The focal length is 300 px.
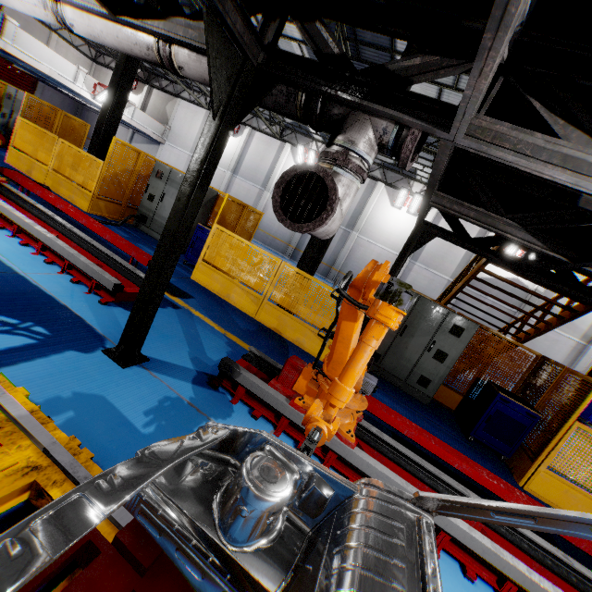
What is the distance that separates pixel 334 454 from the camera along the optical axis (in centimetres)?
331

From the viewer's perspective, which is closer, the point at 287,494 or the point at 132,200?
the point at 287,494

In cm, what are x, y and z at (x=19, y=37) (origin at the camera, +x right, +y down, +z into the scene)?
(-1544, -1445, 1655)

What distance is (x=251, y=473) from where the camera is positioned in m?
1.43

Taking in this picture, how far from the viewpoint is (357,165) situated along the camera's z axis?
276 cm

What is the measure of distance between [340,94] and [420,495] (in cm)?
295

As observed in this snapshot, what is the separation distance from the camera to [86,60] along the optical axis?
96.2 feet

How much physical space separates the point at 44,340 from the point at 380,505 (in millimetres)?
3543

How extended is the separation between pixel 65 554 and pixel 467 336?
7.18 metres

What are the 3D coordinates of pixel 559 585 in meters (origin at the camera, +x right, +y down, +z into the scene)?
(2.83, 3.11, 3.18)

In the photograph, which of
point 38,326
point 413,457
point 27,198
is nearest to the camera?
point 38,326

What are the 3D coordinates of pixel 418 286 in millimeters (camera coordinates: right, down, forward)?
(8611, -682, 20797)

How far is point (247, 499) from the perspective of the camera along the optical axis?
1.36m

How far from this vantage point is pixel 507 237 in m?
3.98

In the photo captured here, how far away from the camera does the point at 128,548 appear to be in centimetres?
145

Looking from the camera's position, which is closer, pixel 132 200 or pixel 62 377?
pixel 62 377

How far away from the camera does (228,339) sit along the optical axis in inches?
205

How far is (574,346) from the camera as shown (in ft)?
59.3

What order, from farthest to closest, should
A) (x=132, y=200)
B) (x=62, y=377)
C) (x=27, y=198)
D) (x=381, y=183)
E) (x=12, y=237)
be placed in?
(x=381, y=183)
(x=132, y=200)
(x=27, y=198)
(x=12, y=237)
(x=62, y=377)

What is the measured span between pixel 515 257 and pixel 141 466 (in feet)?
24.1

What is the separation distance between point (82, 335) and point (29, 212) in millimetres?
4052

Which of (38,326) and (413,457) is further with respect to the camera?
(413,457)

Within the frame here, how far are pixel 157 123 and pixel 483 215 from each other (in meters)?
29.8
